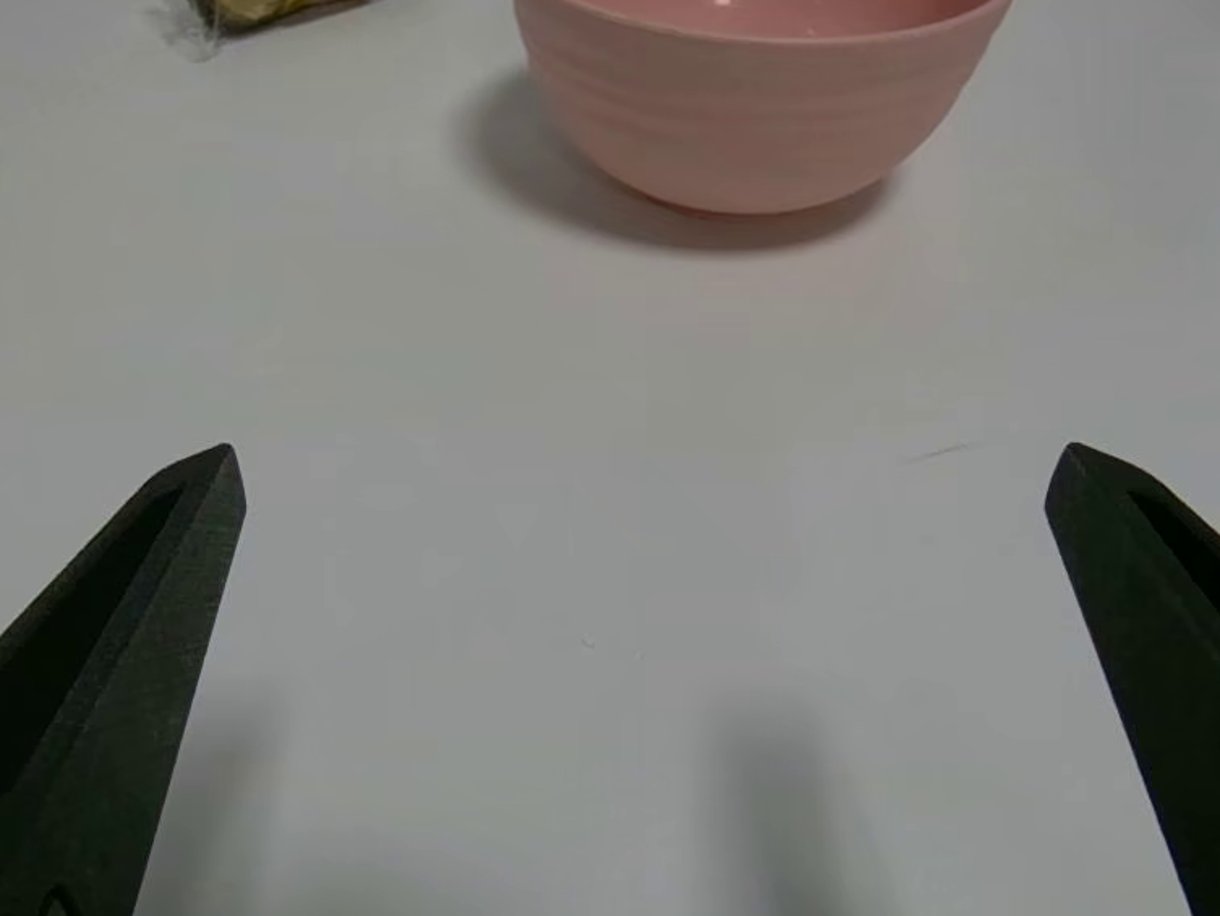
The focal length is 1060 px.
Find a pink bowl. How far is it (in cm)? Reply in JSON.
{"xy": [755, 60], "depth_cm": 26.3}
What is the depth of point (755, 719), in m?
0.21
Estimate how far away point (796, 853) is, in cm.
19.0
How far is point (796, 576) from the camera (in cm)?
23.5
